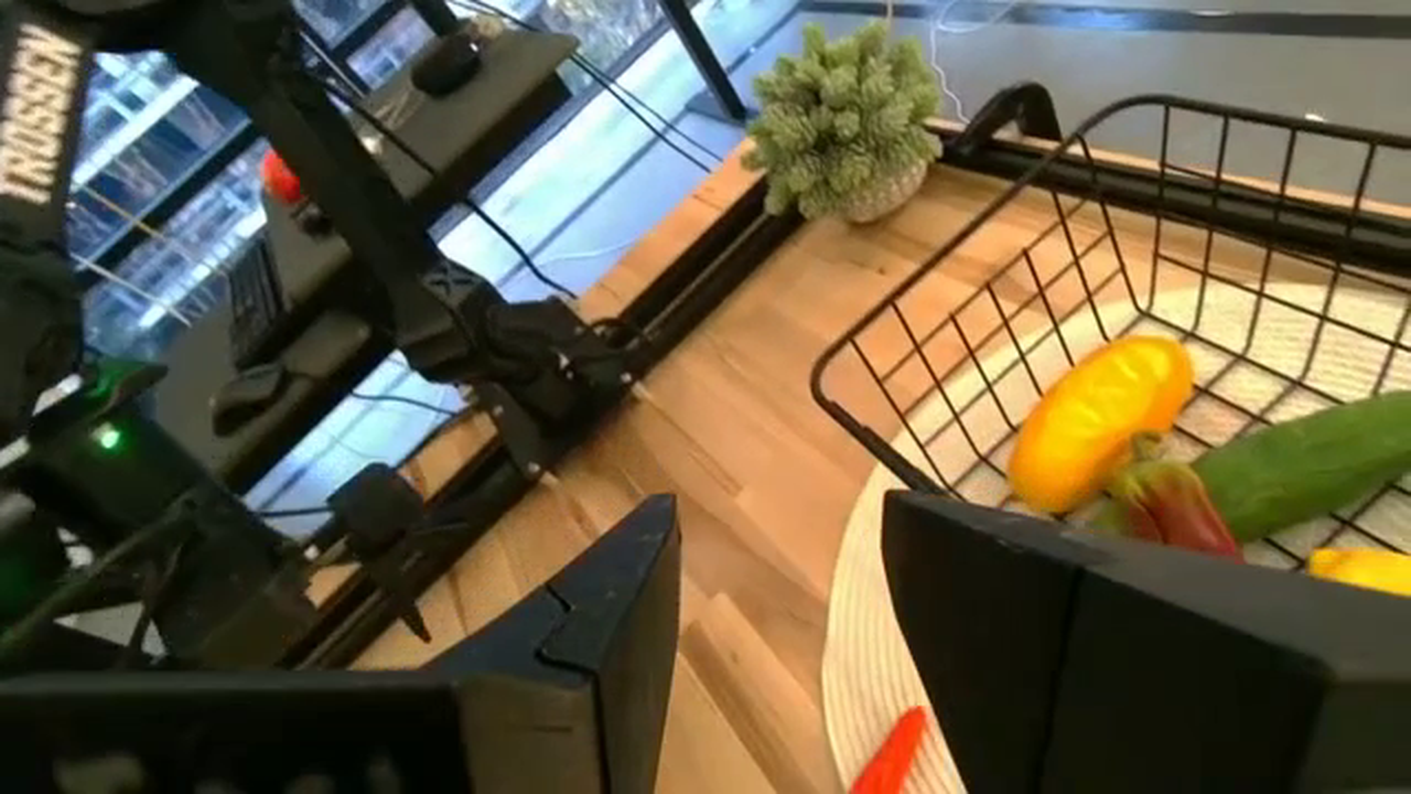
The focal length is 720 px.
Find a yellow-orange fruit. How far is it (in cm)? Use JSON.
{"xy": [1096, 413], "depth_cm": 33.5}
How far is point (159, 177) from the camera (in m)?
2.75
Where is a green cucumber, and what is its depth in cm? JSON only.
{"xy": [1304, 468], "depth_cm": 29.4}
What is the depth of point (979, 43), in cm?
229.5
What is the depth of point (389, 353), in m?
0.89
